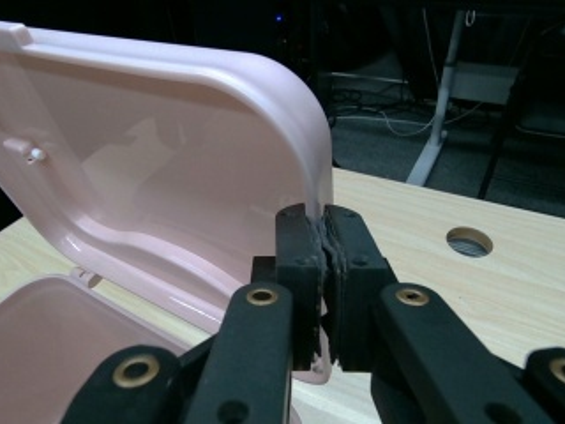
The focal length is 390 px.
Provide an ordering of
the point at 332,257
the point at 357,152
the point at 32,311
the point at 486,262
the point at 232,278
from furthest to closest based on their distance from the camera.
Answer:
1. the point at 357,152
2. the point at 486,262
3. the point at 32,311
4. the point at 232,278
5. the point at 332,257

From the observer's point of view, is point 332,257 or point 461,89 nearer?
point 332,257

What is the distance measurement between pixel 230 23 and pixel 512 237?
1375 mm

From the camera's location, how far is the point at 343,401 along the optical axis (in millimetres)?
307

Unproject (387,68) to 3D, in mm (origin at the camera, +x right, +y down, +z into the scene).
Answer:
(584, -799, 2125)

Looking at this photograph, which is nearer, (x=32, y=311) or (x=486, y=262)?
(x=32, y=311)

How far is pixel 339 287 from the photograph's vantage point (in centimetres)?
7.9

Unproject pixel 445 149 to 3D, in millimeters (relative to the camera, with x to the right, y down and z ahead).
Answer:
(742, -285, 1740)

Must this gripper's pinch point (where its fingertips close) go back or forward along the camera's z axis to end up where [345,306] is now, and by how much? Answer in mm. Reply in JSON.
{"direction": "back", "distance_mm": 35}

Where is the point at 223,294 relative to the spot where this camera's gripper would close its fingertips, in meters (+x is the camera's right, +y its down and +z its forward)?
(-0.042, 0.039, 0.101)

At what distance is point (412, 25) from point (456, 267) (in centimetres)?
172.9

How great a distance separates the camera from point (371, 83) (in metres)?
2.232

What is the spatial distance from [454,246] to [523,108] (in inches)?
35.44

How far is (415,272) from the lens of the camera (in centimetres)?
40.5

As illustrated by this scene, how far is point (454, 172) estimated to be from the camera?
1.602 meters

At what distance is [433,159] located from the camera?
5.363 ft

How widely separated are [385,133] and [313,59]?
0.588 meters

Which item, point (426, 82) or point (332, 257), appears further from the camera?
point (426, 82)

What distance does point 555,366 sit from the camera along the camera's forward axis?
2.21 inches

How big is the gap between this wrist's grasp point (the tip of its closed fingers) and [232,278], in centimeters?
11.2

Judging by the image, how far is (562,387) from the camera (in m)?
0.053

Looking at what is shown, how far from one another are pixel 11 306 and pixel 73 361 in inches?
2.77

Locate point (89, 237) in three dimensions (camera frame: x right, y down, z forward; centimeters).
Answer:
(-12.9, 1.7, 25.5)

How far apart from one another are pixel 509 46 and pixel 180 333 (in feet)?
6.483

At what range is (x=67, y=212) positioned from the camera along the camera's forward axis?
0.251 metres

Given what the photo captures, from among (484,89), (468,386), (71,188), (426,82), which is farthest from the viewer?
(426,82)

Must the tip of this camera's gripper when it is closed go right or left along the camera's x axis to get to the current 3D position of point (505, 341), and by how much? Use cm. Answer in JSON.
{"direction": "right", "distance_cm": 18.9}
